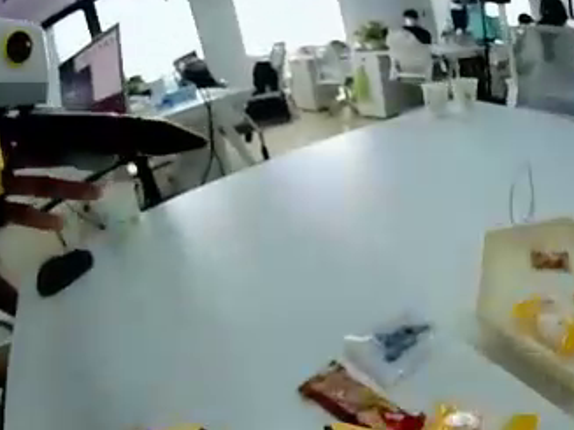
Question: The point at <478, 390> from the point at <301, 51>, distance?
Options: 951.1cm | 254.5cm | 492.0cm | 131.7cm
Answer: 492.0cm

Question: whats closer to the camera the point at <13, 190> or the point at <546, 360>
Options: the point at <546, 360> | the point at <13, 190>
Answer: the point at <546, 360>

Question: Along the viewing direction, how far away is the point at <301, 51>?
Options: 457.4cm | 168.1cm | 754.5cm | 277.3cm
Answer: 457.4cm

